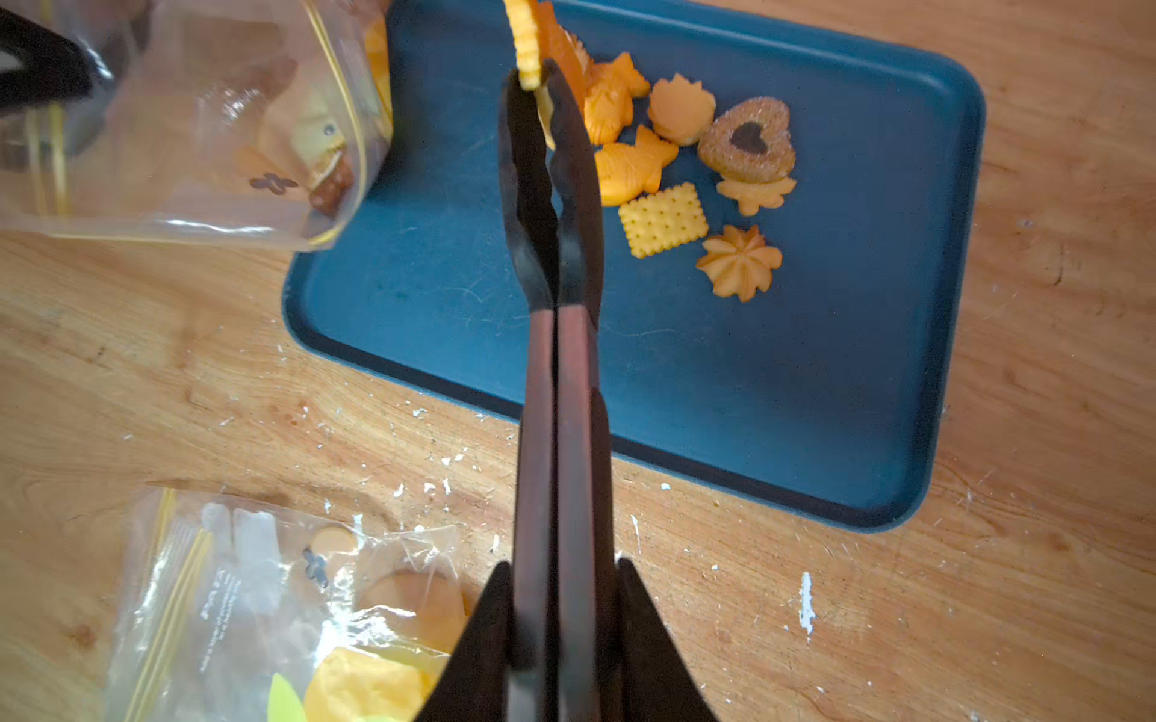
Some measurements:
Measured side to side, is the brown cookie located at (744, 146) larger than 20mm? (Y/N)
Y

